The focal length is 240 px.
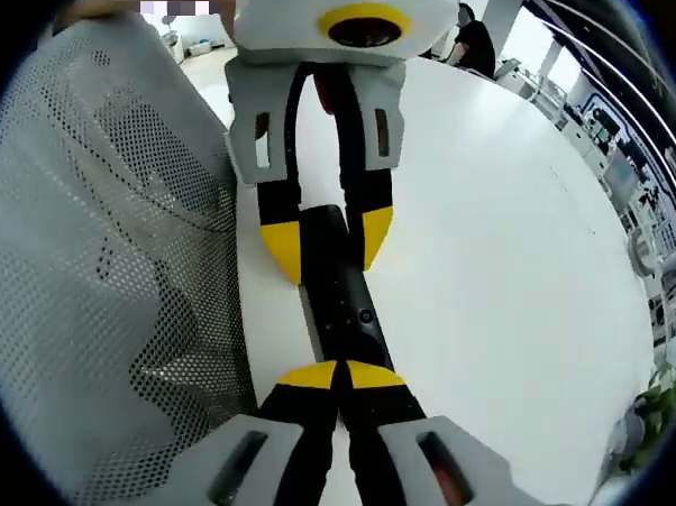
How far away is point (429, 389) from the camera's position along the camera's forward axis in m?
0.132

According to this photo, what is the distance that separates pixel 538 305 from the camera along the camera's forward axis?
0.560 ft

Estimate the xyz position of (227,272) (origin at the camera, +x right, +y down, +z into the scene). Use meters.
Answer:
(-0.083, 0.014, 0.165)

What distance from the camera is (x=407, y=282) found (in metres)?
0.167

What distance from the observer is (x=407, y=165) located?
22.7cm

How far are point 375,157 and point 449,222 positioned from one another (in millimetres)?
117

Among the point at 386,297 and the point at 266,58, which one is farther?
the point at 386,297

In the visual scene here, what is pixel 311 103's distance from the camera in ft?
0.881

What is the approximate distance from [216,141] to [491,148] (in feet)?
1.218

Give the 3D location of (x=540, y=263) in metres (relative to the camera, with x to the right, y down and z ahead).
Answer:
(0.228, 0.011, 0.196)

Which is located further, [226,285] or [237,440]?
[226,285]

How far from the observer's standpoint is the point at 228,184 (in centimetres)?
19.5

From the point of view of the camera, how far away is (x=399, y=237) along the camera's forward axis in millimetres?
184

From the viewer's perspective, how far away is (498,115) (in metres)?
0.385

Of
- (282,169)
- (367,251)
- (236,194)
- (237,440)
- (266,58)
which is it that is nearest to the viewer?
(237,440)

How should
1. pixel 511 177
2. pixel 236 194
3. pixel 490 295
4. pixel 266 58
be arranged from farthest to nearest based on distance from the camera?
pixel 511 177 > pixel 236 194 > pixel 490 295 > pixel 266 58

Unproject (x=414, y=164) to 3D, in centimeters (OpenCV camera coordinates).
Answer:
(8.1, -9.4, 23.0)

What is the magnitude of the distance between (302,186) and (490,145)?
0.309 metres

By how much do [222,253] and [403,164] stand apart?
7.50 inches

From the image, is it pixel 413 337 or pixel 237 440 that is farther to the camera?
pixel 413 337

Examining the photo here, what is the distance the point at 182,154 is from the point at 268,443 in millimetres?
198

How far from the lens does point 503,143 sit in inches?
12.22

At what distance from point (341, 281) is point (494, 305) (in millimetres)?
134
